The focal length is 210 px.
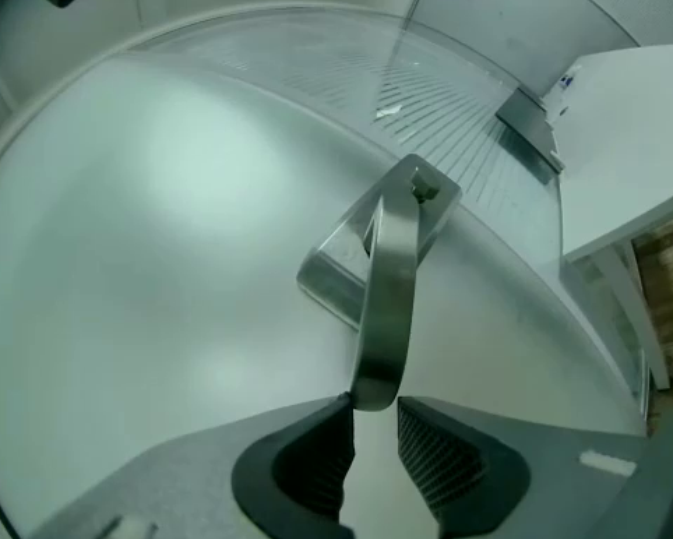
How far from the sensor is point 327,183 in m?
0.250

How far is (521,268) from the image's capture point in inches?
8.51

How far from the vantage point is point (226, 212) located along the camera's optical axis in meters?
0.215

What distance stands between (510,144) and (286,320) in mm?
657

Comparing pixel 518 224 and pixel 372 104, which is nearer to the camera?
pixel 518 224

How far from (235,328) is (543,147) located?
0.758m

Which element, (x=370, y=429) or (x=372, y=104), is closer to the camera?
(x=370, y=429)

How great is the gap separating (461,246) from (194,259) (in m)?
0.300

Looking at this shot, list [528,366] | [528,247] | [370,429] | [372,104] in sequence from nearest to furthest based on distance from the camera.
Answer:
[370,429], [528,366], [528,247], [372,104]

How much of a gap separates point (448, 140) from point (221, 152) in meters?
0.366

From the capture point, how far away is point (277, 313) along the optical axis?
0.181m

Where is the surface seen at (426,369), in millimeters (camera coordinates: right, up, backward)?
(86, -97, -177)

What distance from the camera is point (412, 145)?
0.959 ft

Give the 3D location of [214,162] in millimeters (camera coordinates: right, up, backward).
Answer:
(-153, 134, -241)

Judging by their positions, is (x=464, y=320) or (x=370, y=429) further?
(x=464, y=320)

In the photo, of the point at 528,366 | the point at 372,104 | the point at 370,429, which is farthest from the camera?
the point at 372,104

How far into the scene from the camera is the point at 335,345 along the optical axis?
6.94 inches

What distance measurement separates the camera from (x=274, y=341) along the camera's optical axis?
6.73 inches

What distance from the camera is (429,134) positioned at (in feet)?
1.047

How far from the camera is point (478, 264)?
235mm

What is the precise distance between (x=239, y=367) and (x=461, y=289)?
243 mm

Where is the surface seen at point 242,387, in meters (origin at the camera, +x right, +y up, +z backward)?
(-0.080, -0.093, -0.152)

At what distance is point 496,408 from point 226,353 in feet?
0.938
